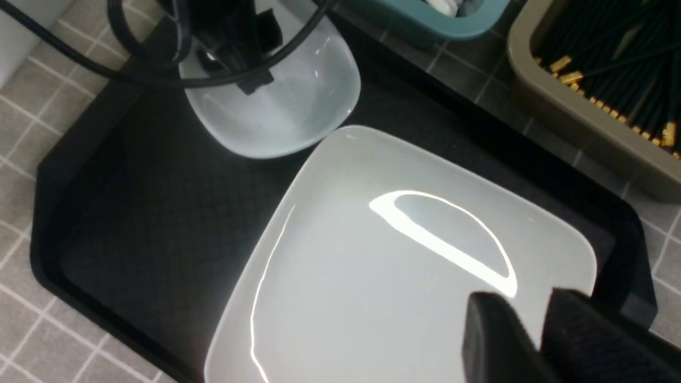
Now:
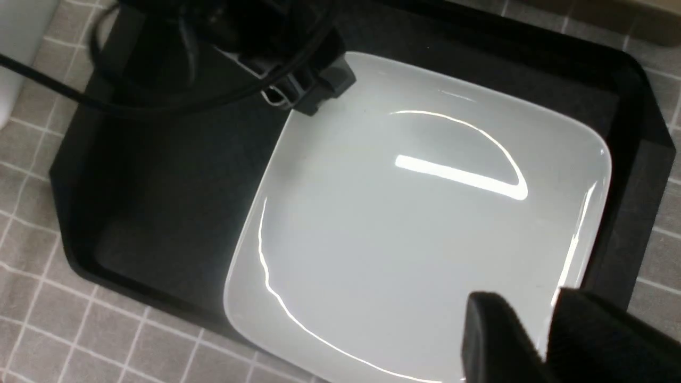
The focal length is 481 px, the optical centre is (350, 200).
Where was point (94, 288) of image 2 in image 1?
[50, 302]
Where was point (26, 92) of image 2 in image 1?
[24, 72]
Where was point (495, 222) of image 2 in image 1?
hidden
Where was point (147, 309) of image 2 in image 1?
[104, 338]
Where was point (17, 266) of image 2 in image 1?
out of view
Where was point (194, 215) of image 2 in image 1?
[180, 250]
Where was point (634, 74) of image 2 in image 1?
[629, 219]
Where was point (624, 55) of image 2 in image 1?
[623, 203]
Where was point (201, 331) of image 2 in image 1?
[158, 374]
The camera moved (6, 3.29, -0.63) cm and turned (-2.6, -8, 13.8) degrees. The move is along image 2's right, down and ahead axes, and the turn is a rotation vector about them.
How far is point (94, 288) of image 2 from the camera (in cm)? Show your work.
Match in image 1: (50, 302)
Lens distortion: small
With the camera's turn undone = (50, 302) rotated by (2.6, 8, -13.8) degrees = (165, 329)
Parallax in x = 165 - 94 = 71 px
Pixels from centre = 165 - 350 = -185 px
Depth = (focal length × move right - pixels from centre × move ahead) / parallax = (481 × 6 - (-185) × (-0.63)) / 71 = (2886 - 116.55) / 71 = 2769.45 / 71 = 39.0 cm
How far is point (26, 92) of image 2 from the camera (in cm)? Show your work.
Match in image 1: (24, 72)
Lens distortion: small
With the camera's turn undone = (24, 72) rotated by (2.6, 8, -13.8) degrees = (90, 128)
Parallax in x = 90 - 26 = 64 px
Pixels from centre = 90 - 350 = -260 px
Depth = (focal length × move right - pixels from centre × move ahead) / parallax = (481 × 6 - (-260) × (-0.63)) / 64 = (2886 - 163.8) / 64 = 2722.2 / 64 = 42.5 cm
